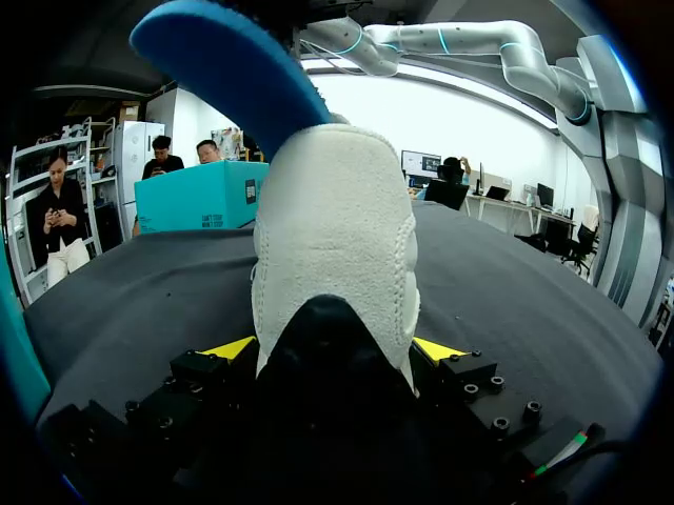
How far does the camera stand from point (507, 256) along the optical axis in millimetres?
300

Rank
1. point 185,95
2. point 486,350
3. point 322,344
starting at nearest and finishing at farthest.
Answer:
point 322,344
point 486,350
point 185,95

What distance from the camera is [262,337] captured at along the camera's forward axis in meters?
0.078

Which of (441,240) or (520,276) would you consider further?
(441,240)

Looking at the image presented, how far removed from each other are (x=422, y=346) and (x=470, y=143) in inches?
148.75

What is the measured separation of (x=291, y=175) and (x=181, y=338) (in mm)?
142

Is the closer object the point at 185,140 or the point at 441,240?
the point at 441,240

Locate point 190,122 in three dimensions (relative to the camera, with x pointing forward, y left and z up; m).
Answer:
(2.581, 2.397, 2.240)

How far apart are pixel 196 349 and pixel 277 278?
0.344 ft

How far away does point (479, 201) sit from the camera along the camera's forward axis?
2655 mm

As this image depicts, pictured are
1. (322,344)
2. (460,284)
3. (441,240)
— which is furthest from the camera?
(441,240)

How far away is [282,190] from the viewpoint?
3.16 inches

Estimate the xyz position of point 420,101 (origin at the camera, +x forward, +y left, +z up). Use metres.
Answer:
(2.524, -1.270, 2.326)

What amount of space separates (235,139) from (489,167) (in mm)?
4108

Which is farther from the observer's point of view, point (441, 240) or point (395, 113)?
point (395, 113)

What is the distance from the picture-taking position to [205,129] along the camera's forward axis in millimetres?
2828

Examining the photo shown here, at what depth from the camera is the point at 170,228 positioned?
394 mm

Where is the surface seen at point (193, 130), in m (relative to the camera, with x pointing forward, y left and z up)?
(2.730, 2.392, 2.143)

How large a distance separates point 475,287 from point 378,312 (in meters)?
0.195

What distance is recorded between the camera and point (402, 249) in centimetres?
7.6

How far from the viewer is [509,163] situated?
8.802 feet

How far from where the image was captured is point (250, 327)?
0.152 m
